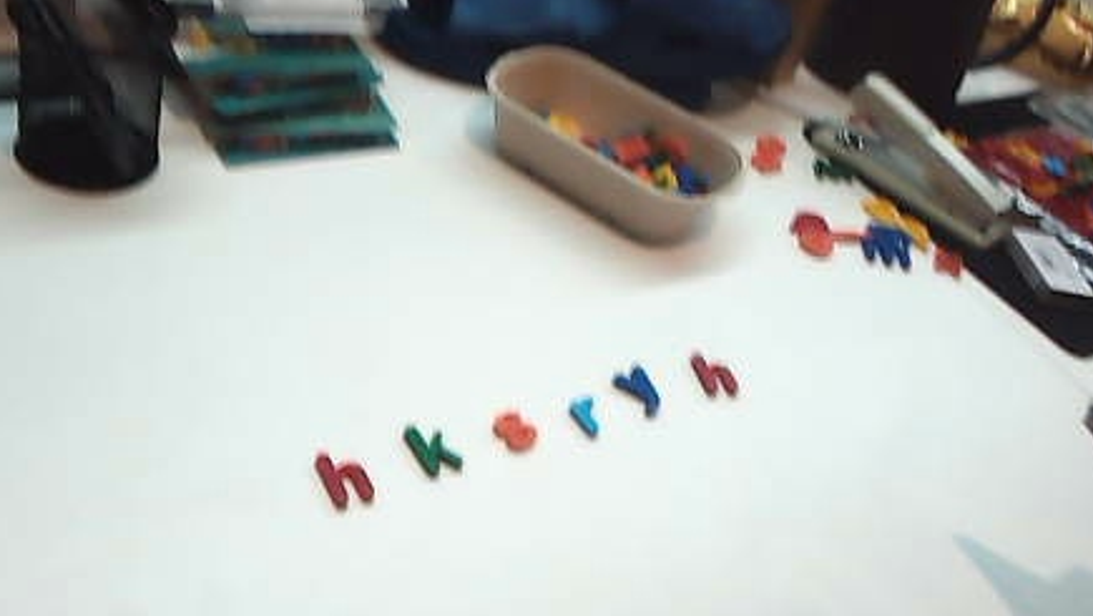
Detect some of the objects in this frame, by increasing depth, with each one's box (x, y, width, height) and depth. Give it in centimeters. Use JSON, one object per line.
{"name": "green packet", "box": [173, 20, 204, 60], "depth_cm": 73.6}
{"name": "green packet", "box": [219, 133, 178, 33], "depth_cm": 73.7}
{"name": "green packet", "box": [201, 75, 173, 43], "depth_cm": 77.2}
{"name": "green packet", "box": [204, 101, 193, 40], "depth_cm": 78.0}
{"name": "beige plastic container", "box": [487, 45, 254, 196], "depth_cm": 83.8}

